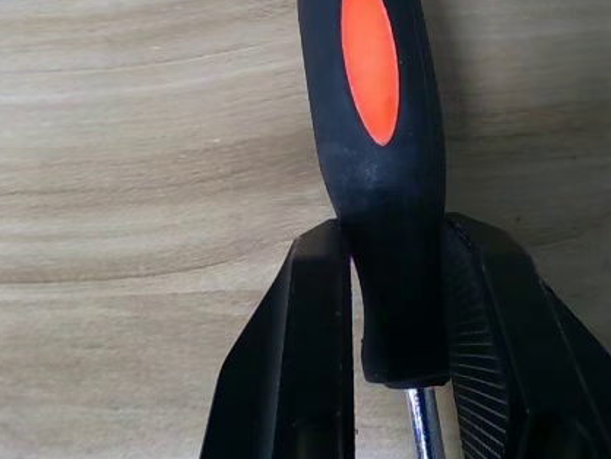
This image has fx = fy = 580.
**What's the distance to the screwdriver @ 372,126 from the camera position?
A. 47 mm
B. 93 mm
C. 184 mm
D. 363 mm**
B

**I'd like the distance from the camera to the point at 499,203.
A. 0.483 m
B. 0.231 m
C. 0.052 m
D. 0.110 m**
D

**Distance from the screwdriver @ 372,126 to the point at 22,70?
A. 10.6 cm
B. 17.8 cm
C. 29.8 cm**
A

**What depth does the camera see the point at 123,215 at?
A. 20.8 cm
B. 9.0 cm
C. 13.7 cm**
C

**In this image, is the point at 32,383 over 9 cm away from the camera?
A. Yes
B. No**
A

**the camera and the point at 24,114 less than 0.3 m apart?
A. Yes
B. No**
A

